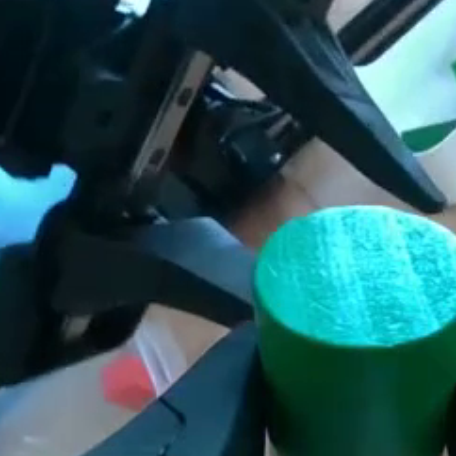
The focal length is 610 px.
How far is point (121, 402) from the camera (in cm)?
52.3
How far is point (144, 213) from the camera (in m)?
0.19
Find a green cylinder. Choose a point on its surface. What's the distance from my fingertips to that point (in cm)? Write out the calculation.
Where the fingertips would meet: at (348, 344), depth ≈ 10.9 cm
Green cylinder: at (362, 379), depth ≈ 7.4 cm
Forward = object depth − fingertip depth = 7.4 − 10.9 = -3.5 cm
Right of the fingertips ≈ -0.2 cm
Down from the fingertips ≈ -0.2 cm
Straight-line distance = √(forward² + right² + down²) = √((-3.5)² + (-0.2)² + (-0.2)²) = 3.5 cm
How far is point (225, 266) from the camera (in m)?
0.18
